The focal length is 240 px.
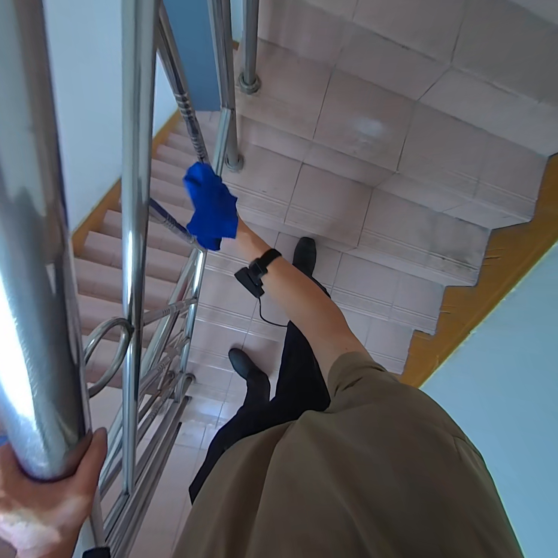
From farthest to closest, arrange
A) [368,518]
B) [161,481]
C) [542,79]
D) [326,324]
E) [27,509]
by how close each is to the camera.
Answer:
[161,481] → [542,79] → [326,324] → [27,509] → [368,518]

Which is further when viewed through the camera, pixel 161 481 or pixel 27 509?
pixel 161 481

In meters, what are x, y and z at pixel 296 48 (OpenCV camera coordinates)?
(0.051, -0.689, 0.729)

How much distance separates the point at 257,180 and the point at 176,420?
1287mm

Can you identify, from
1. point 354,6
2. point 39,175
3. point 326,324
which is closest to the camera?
point 39,175

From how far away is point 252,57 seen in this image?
64.7 centimetres

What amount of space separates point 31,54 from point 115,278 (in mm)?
2385

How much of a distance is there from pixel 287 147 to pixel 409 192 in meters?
0.489

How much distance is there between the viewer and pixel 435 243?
98.4 centimetres

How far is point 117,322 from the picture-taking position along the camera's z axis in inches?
13.29

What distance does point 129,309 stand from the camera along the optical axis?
0.367 m

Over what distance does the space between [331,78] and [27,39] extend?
33.80 inches

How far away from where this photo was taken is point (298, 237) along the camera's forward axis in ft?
3.363

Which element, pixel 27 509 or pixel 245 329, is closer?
pixel 27 509

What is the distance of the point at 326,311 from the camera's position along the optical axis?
0.419m

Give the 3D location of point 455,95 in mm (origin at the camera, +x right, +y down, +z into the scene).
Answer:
(568, -592, 786)

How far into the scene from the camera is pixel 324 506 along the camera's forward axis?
0.205 meters

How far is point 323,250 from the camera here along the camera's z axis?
1.064m

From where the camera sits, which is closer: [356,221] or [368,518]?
[368,518]

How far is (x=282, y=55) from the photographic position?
28.80 inches

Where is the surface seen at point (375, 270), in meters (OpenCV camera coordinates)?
(0.419, -0.035, 1.065)

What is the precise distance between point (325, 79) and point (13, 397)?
0.960m

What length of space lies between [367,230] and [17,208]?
3.139ft
